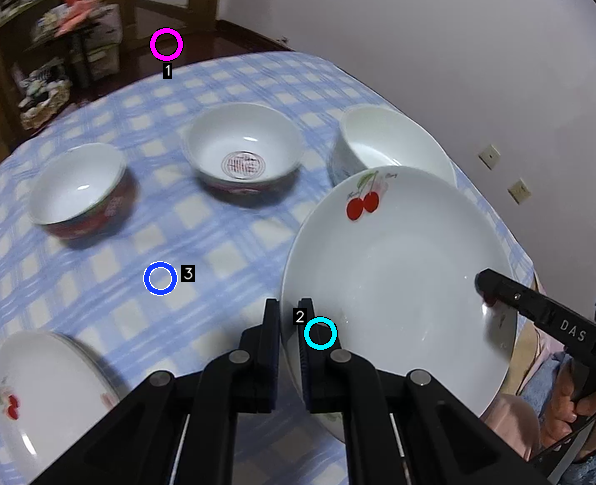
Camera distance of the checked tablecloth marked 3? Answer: 193 millimeters.
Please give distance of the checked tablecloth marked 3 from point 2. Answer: 160 millimeters.
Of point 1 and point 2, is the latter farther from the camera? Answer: No.
